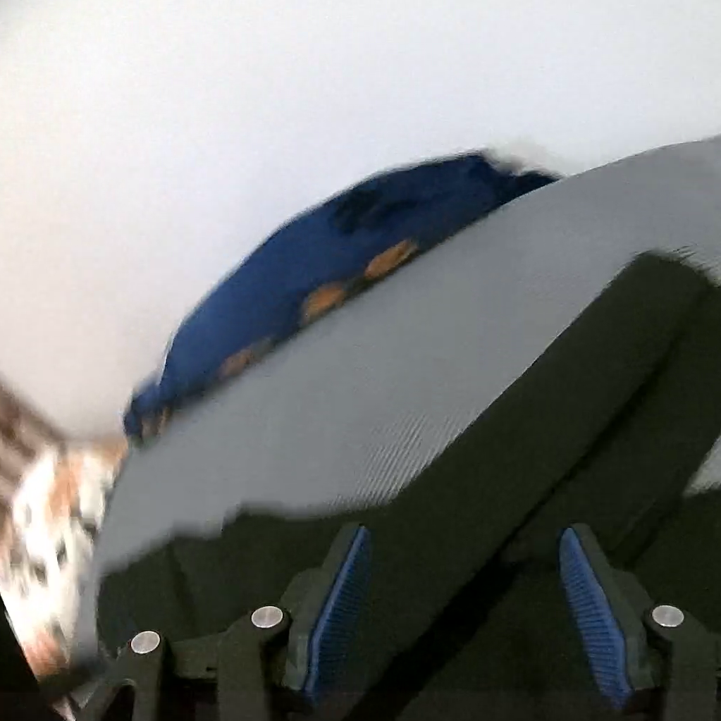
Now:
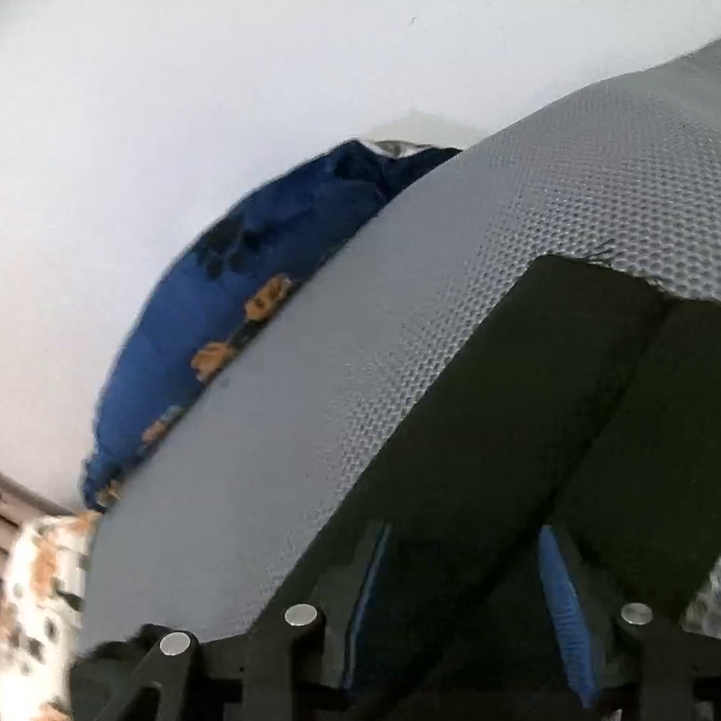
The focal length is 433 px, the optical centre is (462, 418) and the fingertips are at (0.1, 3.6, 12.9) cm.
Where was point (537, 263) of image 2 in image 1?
[638, 259]
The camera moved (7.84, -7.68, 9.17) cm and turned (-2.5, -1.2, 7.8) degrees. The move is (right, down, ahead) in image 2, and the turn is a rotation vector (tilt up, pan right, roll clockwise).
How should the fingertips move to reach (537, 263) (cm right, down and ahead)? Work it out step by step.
Same point in image 1: (638, 259)
Lens distortion: too large to triangulate
Estimated depth ≈ 17.2 cm
Right of the camera ≈ 3.1 cm
Down from the camera ≈ -6.5 cm
From the fingertips = (right, down, depth) - fingertips = (3.1, -6.5, 17.2) - (0.1, 3.6, 12.9) = (3.0, -10.1, 4.3) cm
Between the fingers? no
